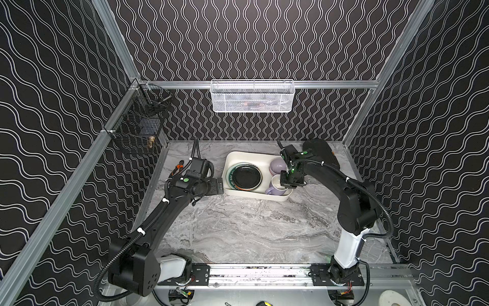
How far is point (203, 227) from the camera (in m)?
0.886
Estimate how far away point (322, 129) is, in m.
1.204
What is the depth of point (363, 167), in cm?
109.4
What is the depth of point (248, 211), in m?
0.931
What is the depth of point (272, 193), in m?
0.911
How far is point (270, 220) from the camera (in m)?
0.904
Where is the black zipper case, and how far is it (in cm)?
(324, 149), 111.0 cm
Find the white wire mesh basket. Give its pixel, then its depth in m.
(275, 97), 0.963 m
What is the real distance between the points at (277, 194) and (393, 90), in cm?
71.9
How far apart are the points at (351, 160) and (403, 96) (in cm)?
47.6
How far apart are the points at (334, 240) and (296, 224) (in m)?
0.174
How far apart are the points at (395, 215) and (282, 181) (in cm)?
53.3
